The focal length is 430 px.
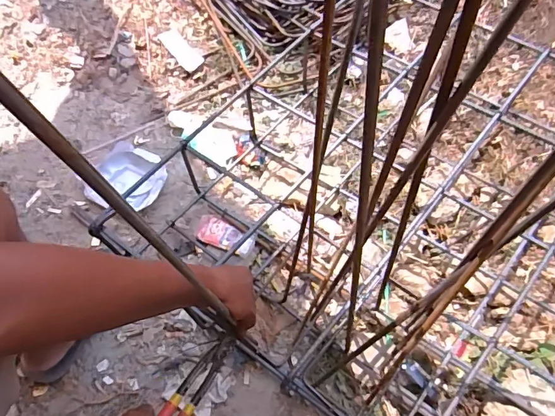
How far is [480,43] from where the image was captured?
43.38 inches

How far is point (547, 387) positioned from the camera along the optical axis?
731 mm

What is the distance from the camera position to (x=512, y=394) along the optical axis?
2.332 feet

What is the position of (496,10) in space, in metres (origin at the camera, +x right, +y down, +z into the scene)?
(0.566, -0.512, 1.114)

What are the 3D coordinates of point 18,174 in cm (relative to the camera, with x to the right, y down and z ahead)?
(-56.3, -7.3, 93.6)

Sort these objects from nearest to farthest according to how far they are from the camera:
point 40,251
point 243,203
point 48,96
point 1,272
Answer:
point 1,272 → point 40,251 → point 243,203 → point 48,96

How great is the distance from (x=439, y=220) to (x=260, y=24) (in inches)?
25.56

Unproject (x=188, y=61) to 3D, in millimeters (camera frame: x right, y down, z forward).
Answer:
(-225, -370, 1085)

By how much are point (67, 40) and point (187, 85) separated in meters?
0.333

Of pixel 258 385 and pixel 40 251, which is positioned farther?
pixel 258 385

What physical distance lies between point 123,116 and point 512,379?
0.957m

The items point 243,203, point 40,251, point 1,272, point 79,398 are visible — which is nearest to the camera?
point 1,272

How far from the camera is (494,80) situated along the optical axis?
3.318 feet

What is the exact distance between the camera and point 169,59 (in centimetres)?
108.2

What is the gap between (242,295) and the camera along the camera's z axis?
53.2 cm

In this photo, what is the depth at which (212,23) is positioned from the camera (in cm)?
113.1

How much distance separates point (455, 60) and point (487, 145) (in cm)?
79.5

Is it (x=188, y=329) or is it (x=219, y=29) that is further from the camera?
(x=219, y=29)

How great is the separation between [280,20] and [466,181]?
0.590 m

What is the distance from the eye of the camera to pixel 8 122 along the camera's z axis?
0.990 metres

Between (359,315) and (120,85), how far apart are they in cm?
77.0

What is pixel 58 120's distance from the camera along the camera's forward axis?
102.4 cm

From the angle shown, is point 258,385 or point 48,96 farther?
point 48,96
